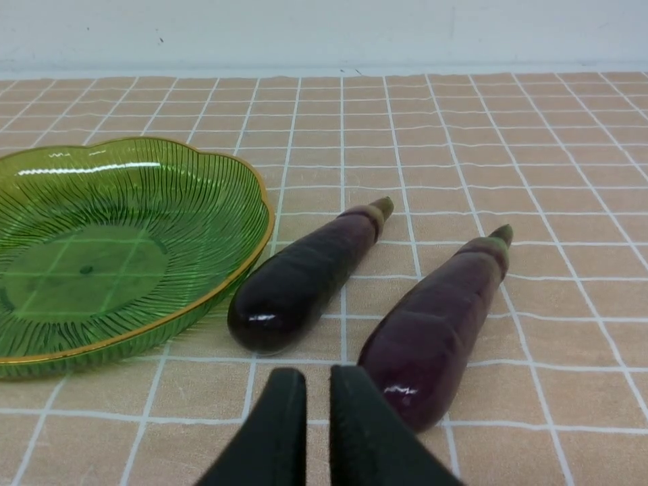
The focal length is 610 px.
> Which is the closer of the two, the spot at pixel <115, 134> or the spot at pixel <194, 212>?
The spot at pixel <194, 212>
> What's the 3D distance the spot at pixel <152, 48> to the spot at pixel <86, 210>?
33.5 centimetres
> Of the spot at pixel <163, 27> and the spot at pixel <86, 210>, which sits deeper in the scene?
The spot at pixel <163, 27>
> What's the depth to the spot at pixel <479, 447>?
26.7 centimetres
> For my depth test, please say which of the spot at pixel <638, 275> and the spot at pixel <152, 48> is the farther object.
The spot at pixel <152, 48>
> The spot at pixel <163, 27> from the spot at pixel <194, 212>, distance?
35.1 centimetres
